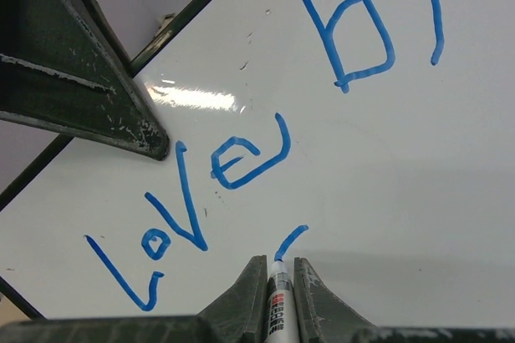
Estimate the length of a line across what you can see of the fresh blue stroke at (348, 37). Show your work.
Actual size: about 2.9 cm
Opposite edges: (325, 46), (383, 24)
Apparent size = sqrt((383 - 325)^2 + (46 - 24)^2) = 62 px
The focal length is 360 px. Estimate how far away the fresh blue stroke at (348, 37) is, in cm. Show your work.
Depth = focal length * actual size / apparent size = 360 * 2.9 / 62 = 16.8 cm
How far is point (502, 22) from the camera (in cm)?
16.7
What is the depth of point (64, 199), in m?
0.177
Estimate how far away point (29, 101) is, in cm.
14.9
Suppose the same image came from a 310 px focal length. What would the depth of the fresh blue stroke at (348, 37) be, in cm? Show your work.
Depth = focal length * actual size / apparent size = 310 * 2.9 / 62 = 14.5 cm
